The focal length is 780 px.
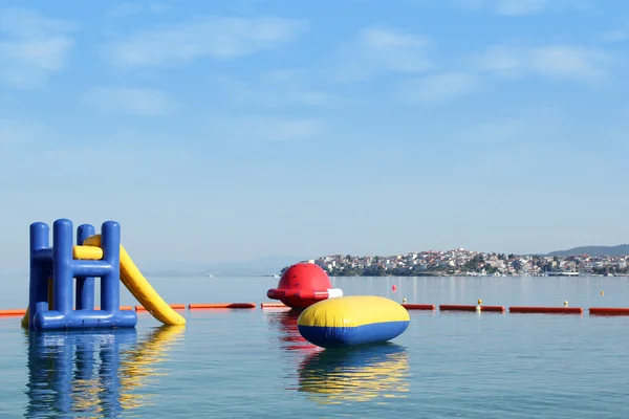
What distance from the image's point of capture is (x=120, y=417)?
15133mm

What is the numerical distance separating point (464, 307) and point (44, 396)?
120ft

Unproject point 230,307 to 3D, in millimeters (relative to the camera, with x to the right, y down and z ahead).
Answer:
(-5873, 6821, 54594)

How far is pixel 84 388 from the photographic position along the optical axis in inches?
738

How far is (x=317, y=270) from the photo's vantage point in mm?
50250

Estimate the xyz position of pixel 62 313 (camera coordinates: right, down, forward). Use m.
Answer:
(-11.06, 4.57, 34.41)

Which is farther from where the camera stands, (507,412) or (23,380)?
(23,380)

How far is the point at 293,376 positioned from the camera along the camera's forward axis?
2072 centimetres

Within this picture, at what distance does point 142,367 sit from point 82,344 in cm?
771

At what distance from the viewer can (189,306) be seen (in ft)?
174

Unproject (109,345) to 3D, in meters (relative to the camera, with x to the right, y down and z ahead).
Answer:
(-7.62, 5.05, 29.17)

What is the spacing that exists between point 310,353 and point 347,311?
1.87 meters

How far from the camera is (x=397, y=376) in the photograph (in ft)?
67.3

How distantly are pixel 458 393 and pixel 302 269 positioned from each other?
32.1 metres

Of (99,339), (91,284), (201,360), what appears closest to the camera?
(201,360)

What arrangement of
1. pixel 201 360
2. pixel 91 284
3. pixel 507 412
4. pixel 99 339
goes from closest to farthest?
pixel 507 412
pixel 201 360
pixel 99 339
pixel 91 284

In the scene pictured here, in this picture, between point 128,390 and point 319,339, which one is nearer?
point 128,390

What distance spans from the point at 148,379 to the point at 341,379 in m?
4.94

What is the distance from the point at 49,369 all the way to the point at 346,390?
361 inches

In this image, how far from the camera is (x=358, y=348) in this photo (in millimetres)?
27203

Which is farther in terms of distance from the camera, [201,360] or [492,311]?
[492,311]

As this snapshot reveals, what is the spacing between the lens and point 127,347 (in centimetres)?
2848

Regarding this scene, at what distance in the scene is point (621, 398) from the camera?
1722 centimetres
